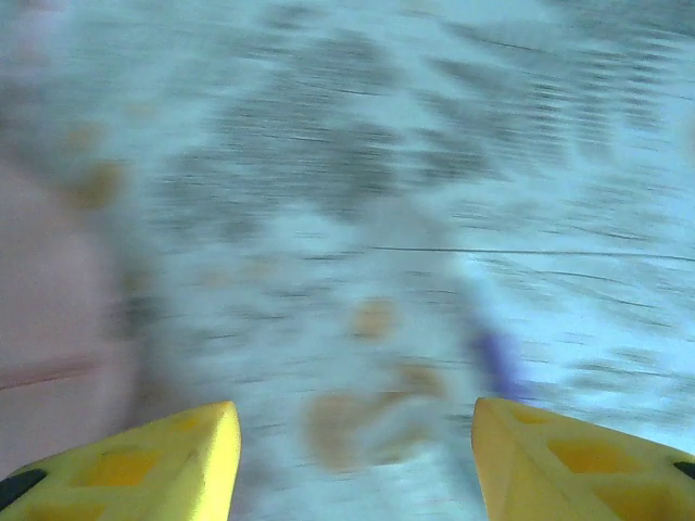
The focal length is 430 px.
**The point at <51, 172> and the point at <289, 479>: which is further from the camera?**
Of the point at <51, 172> and the point at <289, 479>, the one sitting further away is the point at <51, 172>.

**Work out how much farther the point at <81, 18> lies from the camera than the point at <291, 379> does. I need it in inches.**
Measured from the camera, the point at <81, 18> sits behind the point at <291, 379> by 2.8 inches.

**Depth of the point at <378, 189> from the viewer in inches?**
The range from the camera to the point at <378, 189> is 8.3 inches.

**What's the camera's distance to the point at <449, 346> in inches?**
The distance from the camera to the point at <449, 346> comes out to 7.5 inches.

